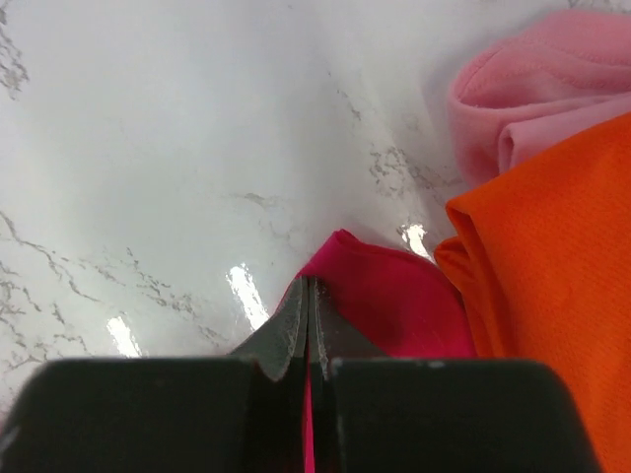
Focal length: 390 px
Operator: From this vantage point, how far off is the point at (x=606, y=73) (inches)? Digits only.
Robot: 4.9
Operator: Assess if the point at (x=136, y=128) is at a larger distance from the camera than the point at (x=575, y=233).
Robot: yes
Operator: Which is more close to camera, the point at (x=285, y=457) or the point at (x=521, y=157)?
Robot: point at (x=285, y=457)
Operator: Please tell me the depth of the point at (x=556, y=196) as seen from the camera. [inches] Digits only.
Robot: 3.8
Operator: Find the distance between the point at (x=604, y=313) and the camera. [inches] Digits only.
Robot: 3.9
